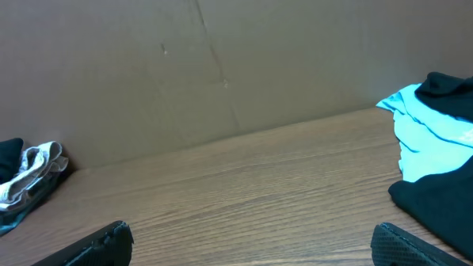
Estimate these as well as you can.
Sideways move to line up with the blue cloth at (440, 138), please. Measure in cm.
right 29.9 cm

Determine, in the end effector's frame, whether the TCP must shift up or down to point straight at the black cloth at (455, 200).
down

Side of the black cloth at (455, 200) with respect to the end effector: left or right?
right

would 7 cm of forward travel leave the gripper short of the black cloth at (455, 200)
yes

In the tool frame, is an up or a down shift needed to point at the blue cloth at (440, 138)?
down

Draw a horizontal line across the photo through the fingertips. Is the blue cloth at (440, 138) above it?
yes

